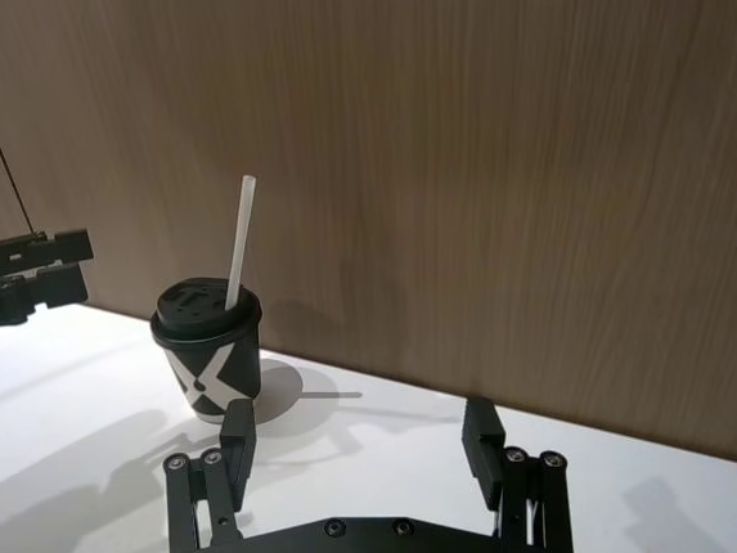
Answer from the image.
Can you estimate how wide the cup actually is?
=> 79 millimeters
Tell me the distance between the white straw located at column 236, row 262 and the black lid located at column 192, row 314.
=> 57 millimeters
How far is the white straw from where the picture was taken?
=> 371 millimeters
